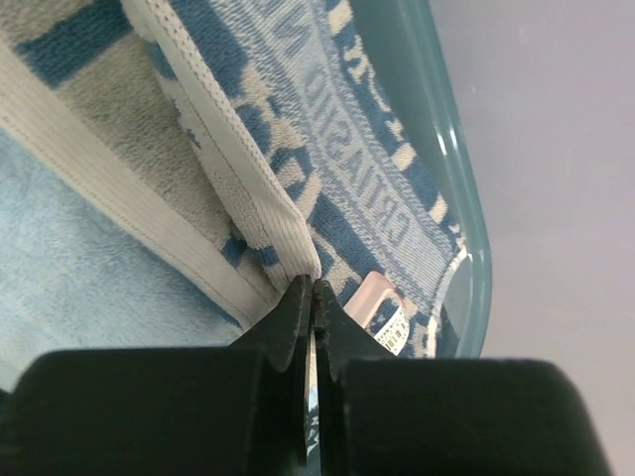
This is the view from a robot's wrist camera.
- deeper of the spot at pixel (589,299) and the spot at pixel (389,315): the spot at pixel (589,299)
- distance the spot at pixel (232,322) to the spot at pixel (81,74): 0.086m
- the spot at pixel (101,224) distance from viewpoint: 0.102m
